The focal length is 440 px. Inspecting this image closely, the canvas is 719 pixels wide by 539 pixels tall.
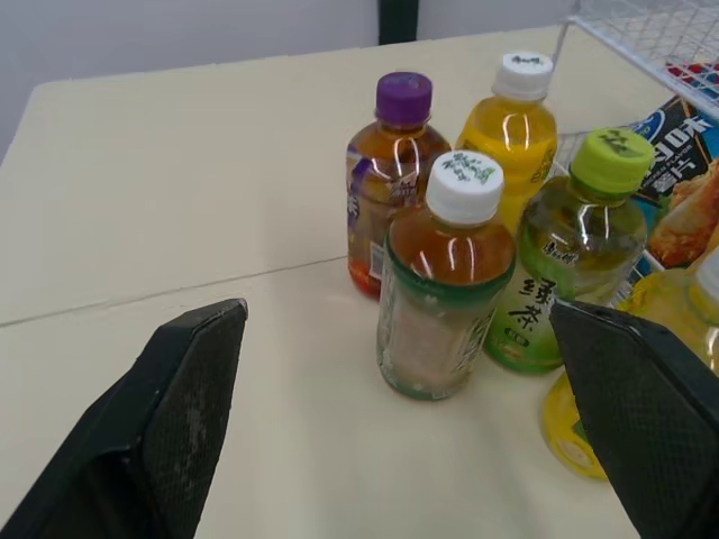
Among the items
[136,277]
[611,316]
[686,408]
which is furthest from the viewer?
[136,277]

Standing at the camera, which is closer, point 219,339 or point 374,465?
point 219,339

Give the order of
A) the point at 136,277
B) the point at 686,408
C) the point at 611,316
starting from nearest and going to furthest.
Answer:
the point at 686,408 → the point at 611,316 → the point at 136,277

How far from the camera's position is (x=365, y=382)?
28.9 cm

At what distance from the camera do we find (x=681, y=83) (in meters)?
0.232

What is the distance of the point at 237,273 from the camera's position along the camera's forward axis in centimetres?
35.4

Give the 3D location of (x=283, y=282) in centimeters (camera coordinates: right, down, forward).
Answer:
(-6.1, 0.9, 34.9)

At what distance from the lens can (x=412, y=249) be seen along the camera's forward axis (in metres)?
0.199

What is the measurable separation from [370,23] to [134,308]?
2.124ft

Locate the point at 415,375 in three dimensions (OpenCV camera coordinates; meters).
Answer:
(0.031, 0.061, 0.257)

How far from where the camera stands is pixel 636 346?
0.073 m

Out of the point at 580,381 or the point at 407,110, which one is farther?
the point at 407,110

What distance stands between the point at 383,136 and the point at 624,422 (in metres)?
0.195

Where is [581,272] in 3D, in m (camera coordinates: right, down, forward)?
(0.105, 0.001, 0.209)

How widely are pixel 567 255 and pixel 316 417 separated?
0.172 m

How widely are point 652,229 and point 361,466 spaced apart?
0.246m

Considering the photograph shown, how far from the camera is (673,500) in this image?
6.5 cm

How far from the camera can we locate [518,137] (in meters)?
0.248

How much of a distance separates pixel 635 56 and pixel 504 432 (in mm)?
233

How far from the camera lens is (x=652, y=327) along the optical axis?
0.251 feet

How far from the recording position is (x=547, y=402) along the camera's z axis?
10.22 inches

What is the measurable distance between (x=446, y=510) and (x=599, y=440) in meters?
0.183

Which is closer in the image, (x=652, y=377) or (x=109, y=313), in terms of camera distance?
(x=652, y=377)
